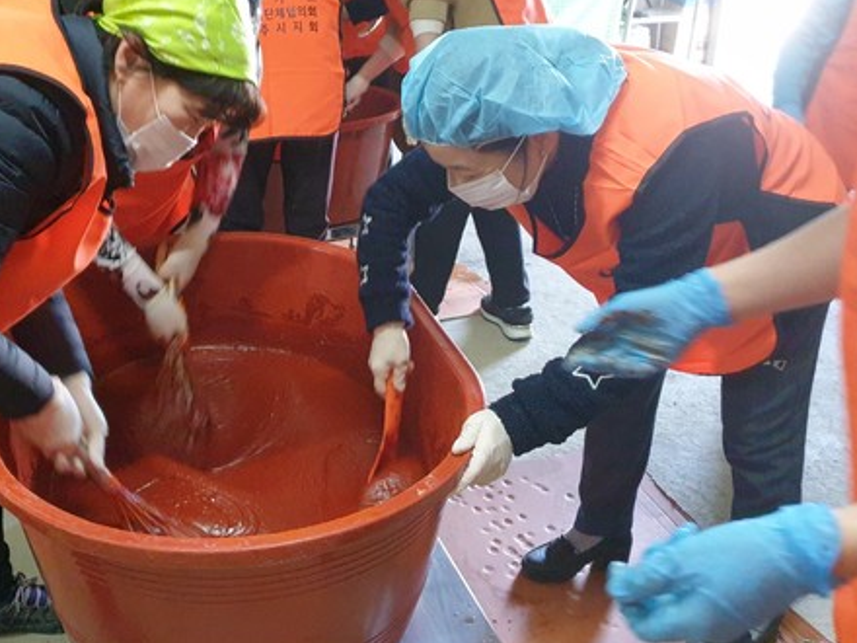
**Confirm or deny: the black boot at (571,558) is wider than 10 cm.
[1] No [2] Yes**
1

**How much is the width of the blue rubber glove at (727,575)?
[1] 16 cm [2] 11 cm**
2

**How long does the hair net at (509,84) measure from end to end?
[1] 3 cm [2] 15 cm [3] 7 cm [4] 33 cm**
4

